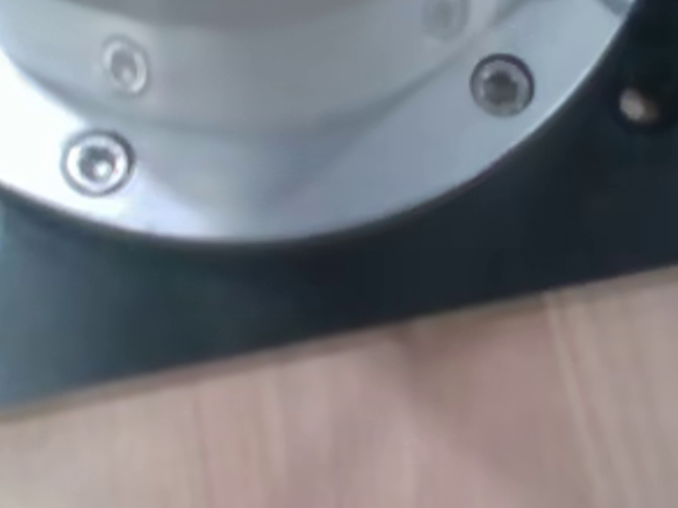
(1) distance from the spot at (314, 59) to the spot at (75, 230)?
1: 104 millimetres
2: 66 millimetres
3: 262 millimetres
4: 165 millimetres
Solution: 2: 66 millimetres
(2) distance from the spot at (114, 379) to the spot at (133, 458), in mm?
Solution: 11 millimetres.
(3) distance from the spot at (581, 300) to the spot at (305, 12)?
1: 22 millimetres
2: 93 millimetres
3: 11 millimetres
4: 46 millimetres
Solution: 2: 93 millimetres
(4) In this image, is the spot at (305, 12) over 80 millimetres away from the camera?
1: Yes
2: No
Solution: 1: Yes
